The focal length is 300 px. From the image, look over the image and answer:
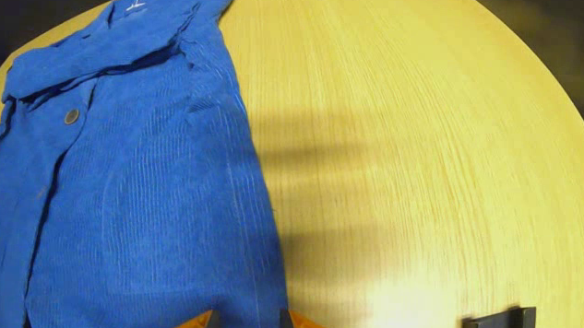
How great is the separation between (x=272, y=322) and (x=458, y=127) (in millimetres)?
213

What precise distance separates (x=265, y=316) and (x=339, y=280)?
51 millimetres

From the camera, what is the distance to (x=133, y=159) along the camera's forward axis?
221 millimetres

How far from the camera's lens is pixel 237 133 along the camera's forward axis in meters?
0.215

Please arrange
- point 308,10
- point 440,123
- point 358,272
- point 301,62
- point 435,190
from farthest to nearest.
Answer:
point 308,10, point 301,62, point 440,123, point 435,190, point 358,272

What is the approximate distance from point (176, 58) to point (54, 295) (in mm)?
295

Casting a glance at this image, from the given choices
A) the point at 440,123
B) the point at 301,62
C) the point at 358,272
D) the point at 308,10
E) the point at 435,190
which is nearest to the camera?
the point at 358,272

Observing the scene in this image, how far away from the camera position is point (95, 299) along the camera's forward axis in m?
0.156

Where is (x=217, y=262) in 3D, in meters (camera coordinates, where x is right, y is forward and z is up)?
(-0.045, 0.169, -0.069)

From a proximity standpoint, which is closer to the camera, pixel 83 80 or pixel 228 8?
pixel 83 80

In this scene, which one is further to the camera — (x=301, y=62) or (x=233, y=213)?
(x=301, y=62)

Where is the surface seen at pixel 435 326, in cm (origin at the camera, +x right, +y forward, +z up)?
(9.5, 14.2, -10.7)

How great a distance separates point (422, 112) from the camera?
0.225m

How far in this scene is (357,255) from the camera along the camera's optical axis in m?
0.172

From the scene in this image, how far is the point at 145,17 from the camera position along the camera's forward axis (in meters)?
0.380

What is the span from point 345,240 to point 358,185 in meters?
0.044

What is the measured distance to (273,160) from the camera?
21.6 cm

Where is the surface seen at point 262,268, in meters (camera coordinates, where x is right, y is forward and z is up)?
(-0.017, 0.166, -0.071)

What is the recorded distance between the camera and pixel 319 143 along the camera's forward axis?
219mm

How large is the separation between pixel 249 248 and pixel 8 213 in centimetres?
28.2

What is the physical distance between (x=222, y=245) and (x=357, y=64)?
218mm

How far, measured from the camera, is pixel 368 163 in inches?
8.08

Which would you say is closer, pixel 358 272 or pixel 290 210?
pixel 358 272
